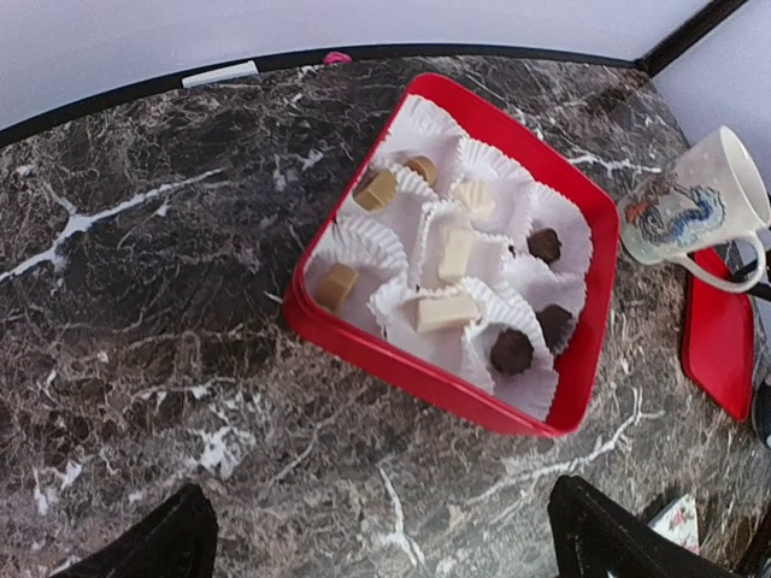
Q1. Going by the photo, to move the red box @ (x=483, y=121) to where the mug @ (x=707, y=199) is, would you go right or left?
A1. Right

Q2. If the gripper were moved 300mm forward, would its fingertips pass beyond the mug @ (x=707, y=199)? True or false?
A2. True

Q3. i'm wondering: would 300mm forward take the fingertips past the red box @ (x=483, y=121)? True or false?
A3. True

